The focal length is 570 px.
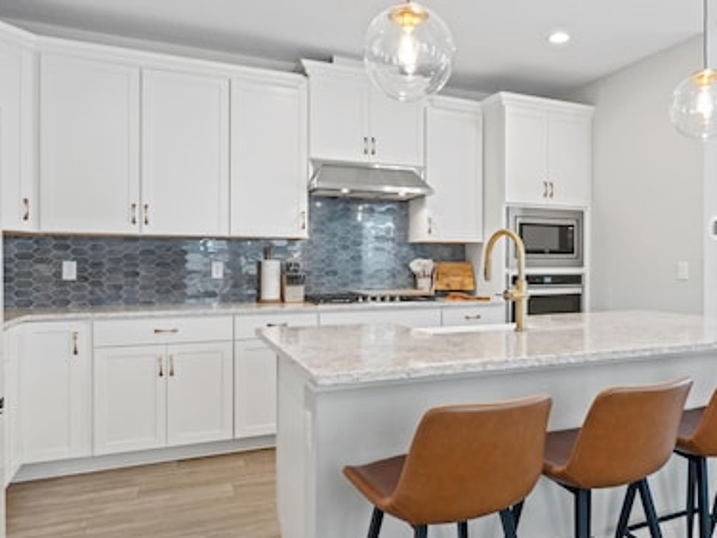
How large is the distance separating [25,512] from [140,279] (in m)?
1.52

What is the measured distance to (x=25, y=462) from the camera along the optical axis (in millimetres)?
3360

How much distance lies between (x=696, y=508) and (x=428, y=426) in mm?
1273

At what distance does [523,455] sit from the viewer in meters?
1.42

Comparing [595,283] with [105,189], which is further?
[595,283]

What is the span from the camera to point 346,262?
4.49 m

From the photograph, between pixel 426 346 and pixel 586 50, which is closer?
pixel 426 346

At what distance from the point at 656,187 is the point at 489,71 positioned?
1577 mm

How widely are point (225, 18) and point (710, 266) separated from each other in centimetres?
344

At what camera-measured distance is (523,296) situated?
2234 mm

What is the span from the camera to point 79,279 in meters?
3.92

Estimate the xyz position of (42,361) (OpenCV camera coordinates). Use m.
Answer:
(-1.69, 0.51, 3.38)

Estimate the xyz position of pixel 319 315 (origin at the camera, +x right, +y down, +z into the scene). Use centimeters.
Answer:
(-23, 31, 381)

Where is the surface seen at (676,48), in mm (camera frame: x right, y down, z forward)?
(2167, -1499, 3668)

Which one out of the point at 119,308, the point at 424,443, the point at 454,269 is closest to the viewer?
the point at 424,443

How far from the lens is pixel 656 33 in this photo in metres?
3.52

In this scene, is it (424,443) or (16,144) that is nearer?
(424,443)

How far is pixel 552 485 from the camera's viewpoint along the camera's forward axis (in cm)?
204

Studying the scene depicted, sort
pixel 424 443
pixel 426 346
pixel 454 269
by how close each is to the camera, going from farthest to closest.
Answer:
1. pixel 454 269
2. pixel 426 346
3. pixel 424 443

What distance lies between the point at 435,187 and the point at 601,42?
1.54 m

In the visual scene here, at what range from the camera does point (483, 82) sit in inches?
186

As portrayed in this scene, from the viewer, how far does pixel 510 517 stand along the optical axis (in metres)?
1.53

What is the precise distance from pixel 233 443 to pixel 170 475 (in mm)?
477
